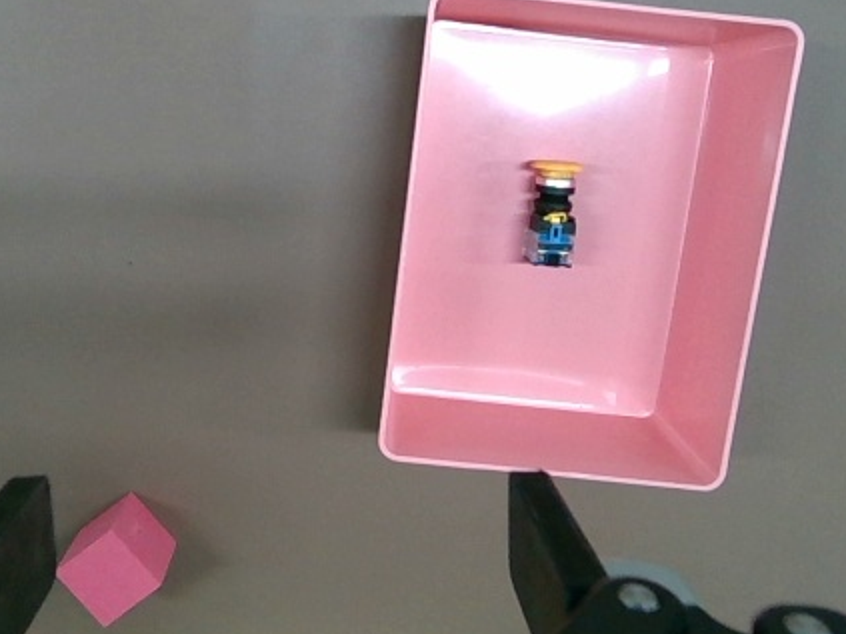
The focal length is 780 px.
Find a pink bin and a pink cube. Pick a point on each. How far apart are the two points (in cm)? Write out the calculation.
Pink bin: pixel (597, 371), depth ≈ 62.5 cm
Pink cube: pixel (117, 561), depth ≈ 59.0 cm
Gap in the image plane ≈ 40.4 cm
Depth gap = 62.5 - 59.0 = 3.5 cm
Distance = √(gap in the image plane² + depth gap²) = √(40.4² + 3.5²) = 40.6 cm
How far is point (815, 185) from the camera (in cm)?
60.1
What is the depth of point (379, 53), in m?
0.596
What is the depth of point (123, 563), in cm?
59.0
